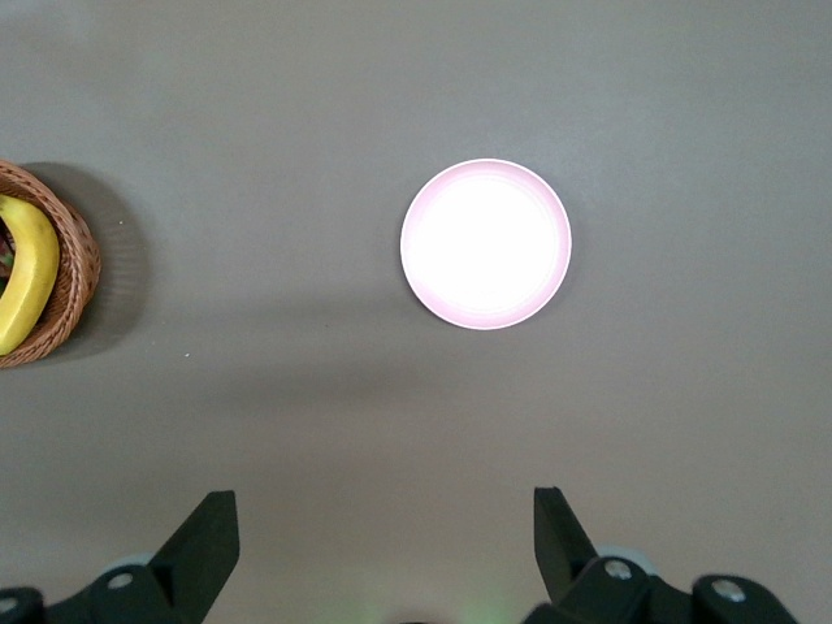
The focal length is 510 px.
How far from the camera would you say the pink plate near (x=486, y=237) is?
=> ~591 mm
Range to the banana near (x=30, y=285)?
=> ~582 mm
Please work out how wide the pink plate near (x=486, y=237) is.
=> ~195 mm
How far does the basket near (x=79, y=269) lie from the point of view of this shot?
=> ~571 mm
